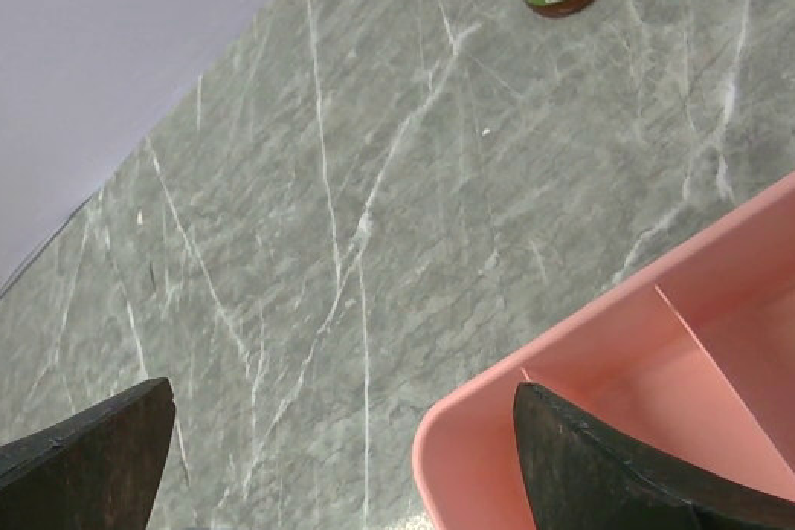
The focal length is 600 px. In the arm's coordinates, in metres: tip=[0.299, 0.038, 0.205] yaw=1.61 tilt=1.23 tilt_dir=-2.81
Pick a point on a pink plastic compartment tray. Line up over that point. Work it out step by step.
Pink plastic compartment tray: pixel (757, 379)
Going straight down, the gripper lands at: (602, 438)
Error right in the image ≈ 0.069 m
Error up in the image ≈ 0.022 m
Image right, in the arm's axes = (cos(yaw), sin(yaw)) = (cos(1.61), sin(1.61)) = (-0.039, 0.999)
Image up, in the arm's axes = (-sin(yaw), cos(yaw)) = (-0.999, -0.039)
Move = error right × image right + error up × image up = 0.069 × (-0.039, 0.999) + 0.022 × (-0.999, -0.039) = (-0.025, 0.068) m
Goal = tip + move = (0.299, 0.038) + (-0.025, 0.068) = (0.274, 0.106) m
Distance to move = √((-0.025)² + 0.068²) = 0.072 m
Lined up already (within 0.02 m)? 0.072 ≥ 0.02, so no
